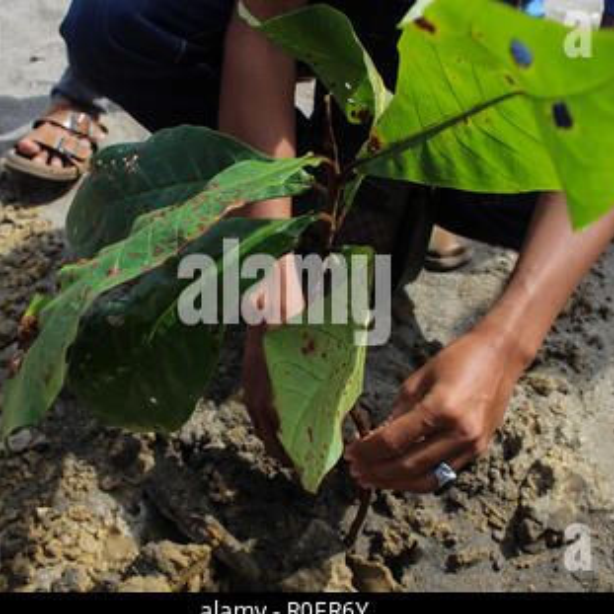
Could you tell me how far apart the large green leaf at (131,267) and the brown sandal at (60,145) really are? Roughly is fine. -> I'd say 76 centimetres.
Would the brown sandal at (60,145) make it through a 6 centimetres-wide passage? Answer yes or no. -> no
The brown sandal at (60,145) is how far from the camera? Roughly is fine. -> Approximately 131 centimetres.
